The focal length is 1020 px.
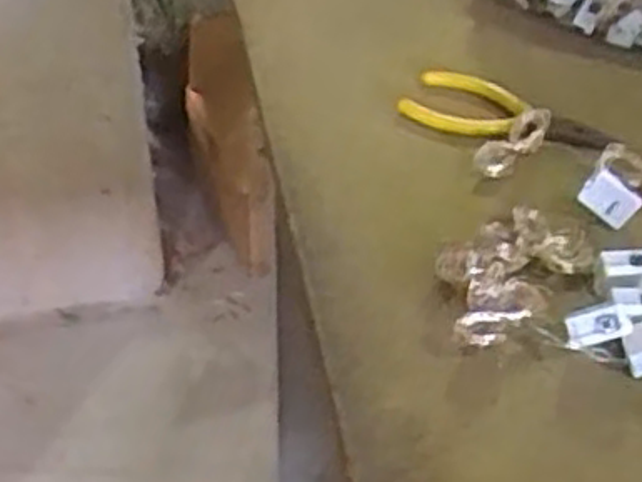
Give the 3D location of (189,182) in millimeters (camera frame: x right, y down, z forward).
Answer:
(-205, -92, 1635)

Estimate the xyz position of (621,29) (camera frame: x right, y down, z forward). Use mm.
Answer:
(178, -126, 595)

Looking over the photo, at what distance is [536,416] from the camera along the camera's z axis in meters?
0.40

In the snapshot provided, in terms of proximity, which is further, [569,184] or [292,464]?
[292,464]

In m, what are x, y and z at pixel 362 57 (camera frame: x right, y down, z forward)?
(0.025, -0.112, 0.623)

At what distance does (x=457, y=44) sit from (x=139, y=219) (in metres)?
0.78

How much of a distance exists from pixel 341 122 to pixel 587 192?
0.480 feet

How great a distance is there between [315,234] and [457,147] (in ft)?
0.34

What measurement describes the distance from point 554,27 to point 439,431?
1.058 feet

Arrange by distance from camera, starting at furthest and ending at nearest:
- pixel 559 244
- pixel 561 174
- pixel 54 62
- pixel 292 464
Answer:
1. pixel 54 62
2. pixel 292 464
3. pixel 561 174
4. pixel 559 244

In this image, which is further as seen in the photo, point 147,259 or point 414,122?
point 147,259

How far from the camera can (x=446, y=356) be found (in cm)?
42.5

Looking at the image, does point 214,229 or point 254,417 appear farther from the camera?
point 214,229

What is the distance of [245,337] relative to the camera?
1.42 m

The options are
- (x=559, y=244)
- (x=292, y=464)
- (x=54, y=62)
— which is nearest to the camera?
(x=559, y=244)

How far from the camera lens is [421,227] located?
492mm

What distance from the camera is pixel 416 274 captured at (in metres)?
0.47

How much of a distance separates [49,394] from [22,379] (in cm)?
4.1

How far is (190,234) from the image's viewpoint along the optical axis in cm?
152.4

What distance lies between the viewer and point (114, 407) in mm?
1358

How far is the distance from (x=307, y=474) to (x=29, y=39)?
540 millimetres

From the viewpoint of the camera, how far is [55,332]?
1.42 m

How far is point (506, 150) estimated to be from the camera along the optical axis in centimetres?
52.2
